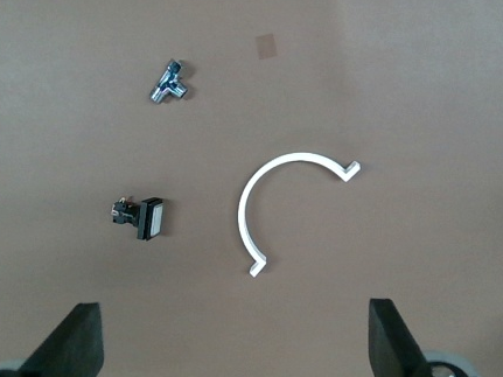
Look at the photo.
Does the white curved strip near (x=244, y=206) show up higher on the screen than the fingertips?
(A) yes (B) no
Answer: (A)
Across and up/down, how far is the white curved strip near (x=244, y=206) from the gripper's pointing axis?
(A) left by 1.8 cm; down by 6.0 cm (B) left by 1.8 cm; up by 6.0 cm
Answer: (A)
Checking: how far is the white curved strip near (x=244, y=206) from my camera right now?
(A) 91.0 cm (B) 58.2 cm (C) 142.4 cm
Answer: (B)
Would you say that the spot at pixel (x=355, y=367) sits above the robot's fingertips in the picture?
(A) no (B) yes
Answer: (A)
